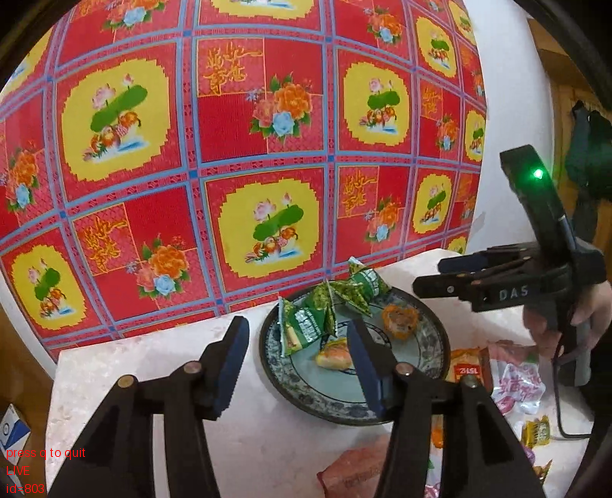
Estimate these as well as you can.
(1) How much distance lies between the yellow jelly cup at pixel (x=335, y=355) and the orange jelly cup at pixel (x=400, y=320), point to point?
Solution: 8.3 cm
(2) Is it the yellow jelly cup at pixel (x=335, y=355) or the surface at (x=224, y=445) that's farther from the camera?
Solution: the yellow jelly cup at pixel (x=335, y=355)
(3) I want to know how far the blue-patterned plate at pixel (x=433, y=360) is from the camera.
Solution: 16.8 cm
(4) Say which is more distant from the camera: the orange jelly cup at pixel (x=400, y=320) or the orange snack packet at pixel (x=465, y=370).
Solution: the orange jelly cup
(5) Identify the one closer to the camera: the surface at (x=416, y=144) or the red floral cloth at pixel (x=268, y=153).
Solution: the red floral cloth at pixel (x=268, y=153)
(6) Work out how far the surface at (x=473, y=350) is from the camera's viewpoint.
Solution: 16.8 cm
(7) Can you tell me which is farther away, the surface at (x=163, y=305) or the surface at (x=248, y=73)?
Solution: the surface at (x=163, y=305)
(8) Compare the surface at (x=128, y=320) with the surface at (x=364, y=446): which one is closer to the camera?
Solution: the surface at (x=364, y=446)
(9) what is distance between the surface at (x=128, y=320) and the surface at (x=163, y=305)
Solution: 5.2 cm
